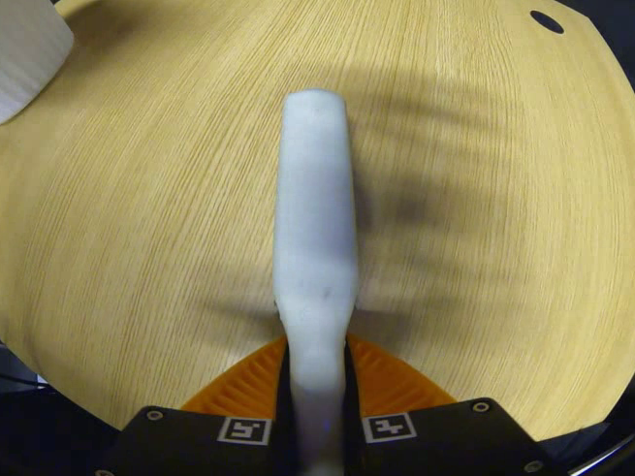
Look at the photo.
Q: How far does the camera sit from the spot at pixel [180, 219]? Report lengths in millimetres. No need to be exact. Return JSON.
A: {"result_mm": 168}
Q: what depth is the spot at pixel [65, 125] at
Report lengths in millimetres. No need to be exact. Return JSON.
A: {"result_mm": 184}
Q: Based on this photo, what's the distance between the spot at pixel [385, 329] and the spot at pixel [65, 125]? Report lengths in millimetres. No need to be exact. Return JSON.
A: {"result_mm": 286}
